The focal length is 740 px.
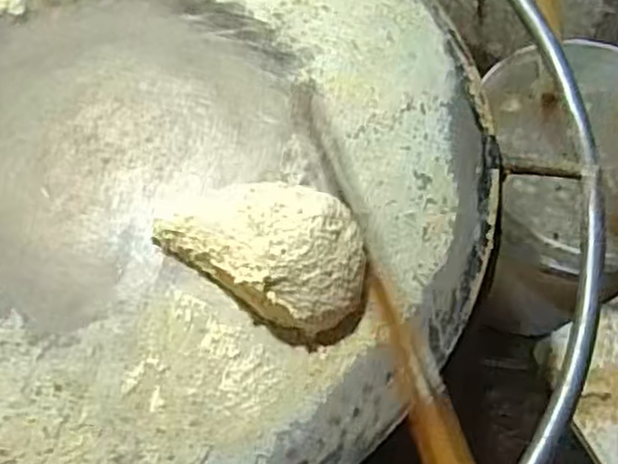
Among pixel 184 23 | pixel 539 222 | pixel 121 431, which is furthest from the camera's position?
pixel 539 222

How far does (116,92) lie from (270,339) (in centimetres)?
25.6

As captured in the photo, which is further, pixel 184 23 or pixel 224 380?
pixel 184 23

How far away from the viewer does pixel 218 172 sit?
1.957 ft

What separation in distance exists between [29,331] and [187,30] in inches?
11.54

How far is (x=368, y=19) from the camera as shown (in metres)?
0.665

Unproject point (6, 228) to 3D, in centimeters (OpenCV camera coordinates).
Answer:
(-23.2, -0.3, 57.8)

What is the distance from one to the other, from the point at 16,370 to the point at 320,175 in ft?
0.868

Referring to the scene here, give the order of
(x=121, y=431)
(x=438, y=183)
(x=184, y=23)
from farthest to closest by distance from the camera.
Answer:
(x=184, y=23)
(x=438, y=183)
(x=121, y=431)

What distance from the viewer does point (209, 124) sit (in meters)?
0.617

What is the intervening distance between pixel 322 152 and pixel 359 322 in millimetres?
147

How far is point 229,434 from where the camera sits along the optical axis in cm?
50.7

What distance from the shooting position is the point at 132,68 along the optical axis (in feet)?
2.109

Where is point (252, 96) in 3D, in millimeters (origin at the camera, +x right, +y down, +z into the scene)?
(-48, -115, 629)

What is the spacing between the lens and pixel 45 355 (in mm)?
535

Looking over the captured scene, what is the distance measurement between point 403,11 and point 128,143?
27.3 cm

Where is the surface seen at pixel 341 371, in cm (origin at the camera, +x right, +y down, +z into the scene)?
(2.3, 9.8, 52.1)

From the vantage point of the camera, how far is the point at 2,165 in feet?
1.968

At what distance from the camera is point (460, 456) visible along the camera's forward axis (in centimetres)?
46.9

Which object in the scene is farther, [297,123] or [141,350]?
[297,123]

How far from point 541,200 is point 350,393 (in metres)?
0.425

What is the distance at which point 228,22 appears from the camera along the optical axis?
66.7cm
